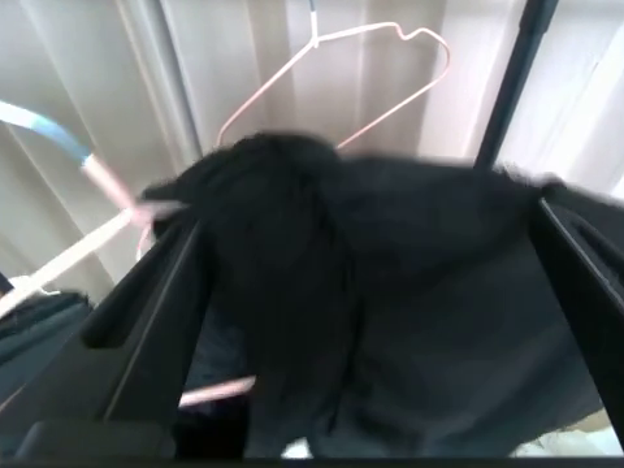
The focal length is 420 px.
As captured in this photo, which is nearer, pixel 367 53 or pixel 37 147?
pixel 367 53

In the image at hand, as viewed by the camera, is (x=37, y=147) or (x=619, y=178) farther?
(x=37, y=147)

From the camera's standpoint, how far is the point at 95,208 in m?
1.001

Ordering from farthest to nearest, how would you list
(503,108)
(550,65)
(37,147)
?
(37,147)
(550,65)
(503,108)

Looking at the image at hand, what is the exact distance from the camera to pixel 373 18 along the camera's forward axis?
0.582 meters

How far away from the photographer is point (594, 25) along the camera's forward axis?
53.6cm

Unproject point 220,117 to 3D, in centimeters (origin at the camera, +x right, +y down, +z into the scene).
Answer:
(-15.6, -20.1, 74.4)

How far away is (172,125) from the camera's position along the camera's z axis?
2.462 ft

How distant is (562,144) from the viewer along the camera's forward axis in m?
0.693

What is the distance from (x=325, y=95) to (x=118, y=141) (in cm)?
40.7

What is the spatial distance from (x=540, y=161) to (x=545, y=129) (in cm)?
7.0

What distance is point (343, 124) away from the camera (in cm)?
74.0

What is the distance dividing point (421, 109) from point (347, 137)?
14.3cm

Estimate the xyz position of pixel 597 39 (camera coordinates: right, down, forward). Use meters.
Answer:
(0.395, -0.270, 0.551)

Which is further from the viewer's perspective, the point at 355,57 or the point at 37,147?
the point at 37,147

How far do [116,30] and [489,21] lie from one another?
1.768 feet

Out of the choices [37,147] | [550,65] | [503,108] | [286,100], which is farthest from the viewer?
[37,147]

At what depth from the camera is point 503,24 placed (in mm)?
562

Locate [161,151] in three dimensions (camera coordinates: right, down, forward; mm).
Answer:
(-283, -157, 827)

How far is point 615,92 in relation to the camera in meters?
0.610

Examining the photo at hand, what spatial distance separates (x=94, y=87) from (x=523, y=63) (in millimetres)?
676

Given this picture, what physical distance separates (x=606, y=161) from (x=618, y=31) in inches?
9.95

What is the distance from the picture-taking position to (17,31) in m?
0.676
